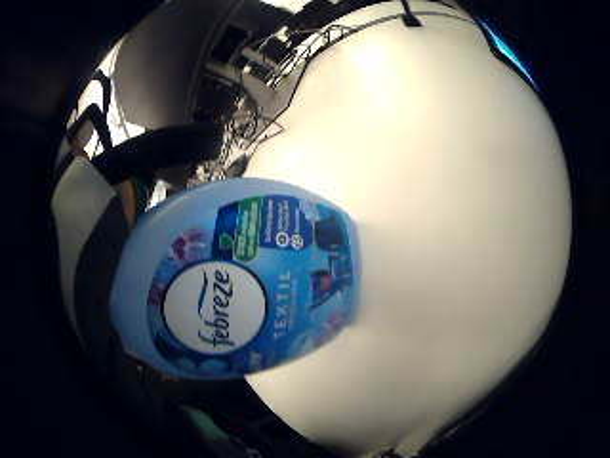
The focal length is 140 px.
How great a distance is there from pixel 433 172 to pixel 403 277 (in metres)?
0.062

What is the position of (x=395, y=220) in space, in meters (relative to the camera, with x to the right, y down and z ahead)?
(0.051, 0.000, 0.077)

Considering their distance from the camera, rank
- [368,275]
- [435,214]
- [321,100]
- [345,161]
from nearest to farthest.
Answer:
[435,214] < [368,275] < [345,161] < [321,100]

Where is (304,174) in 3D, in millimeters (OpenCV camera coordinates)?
(-6, -49, 149)

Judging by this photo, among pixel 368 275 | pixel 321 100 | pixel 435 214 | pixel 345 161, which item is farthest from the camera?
pixel 321 100

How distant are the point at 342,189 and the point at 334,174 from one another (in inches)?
0.70

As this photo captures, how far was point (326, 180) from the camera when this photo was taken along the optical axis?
0.124 metres

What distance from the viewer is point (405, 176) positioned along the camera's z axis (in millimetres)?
76

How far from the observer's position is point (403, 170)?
77 mm

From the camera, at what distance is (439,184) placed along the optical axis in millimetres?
60

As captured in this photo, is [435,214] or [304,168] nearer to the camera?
[435,214]

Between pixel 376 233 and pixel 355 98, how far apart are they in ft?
0.461

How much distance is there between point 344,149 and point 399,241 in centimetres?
8.8

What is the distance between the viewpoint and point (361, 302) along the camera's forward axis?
0.083 m

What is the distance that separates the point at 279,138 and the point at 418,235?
0.235 m

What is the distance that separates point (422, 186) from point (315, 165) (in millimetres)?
99

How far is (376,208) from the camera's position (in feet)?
0.286

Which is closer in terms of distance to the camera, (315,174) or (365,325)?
(365,325)

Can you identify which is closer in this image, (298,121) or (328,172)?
(328,172)

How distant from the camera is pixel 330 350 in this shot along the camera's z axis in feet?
0.280

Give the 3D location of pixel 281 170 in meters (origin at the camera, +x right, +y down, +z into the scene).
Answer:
(-0.038, -0.067, 0.185)

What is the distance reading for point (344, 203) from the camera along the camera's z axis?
10.6cm

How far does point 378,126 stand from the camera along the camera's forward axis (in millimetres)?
94
